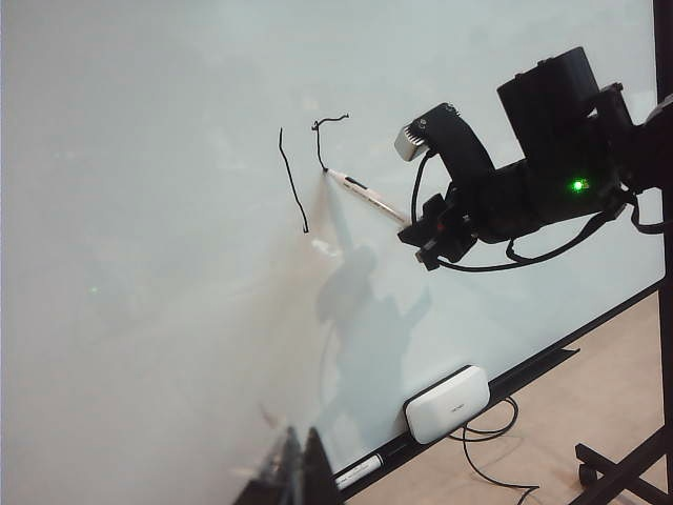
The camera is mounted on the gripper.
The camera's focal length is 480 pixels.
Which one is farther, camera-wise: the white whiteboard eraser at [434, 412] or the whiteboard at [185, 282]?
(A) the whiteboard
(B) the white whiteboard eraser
(B)
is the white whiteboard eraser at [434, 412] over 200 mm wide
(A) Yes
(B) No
(B)
